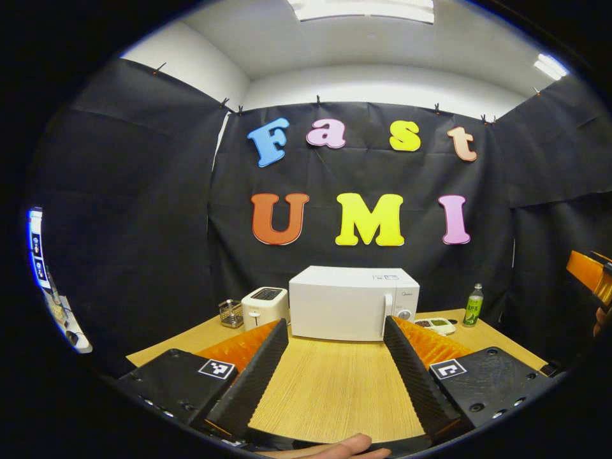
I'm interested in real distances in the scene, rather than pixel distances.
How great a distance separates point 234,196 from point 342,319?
897 millimetres

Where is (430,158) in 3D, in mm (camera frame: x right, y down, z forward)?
(663, -453, 902)

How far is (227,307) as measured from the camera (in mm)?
680

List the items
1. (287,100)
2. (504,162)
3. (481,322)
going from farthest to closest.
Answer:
(287,100)
(504,162)
(481,322)

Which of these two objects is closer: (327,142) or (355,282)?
(355,282)

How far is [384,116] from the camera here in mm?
988

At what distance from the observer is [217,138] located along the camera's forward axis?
1082 millimetres

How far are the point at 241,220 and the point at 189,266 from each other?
0.408 m

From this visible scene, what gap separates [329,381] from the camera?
364 mm

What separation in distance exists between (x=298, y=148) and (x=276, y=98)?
0.587m

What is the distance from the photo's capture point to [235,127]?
1.153m

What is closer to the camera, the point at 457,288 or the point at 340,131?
the point at 457,288

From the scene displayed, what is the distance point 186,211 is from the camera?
95.0 cm

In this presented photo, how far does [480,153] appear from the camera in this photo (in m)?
0.810

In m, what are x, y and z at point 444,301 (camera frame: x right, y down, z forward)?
(0.704, 0.436, 0.823)

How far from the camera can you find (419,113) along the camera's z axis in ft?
3.078

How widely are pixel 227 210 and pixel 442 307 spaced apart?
131.0 cm

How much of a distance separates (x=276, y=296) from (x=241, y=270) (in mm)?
440

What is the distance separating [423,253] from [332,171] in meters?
0.679

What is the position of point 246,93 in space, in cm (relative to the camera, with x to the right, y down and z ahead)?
(-54.3, -123.2, 125.7)

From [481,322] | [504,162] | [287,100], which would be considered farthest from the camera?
[287,100]

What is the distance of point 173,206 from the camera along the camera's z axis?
88.4cm
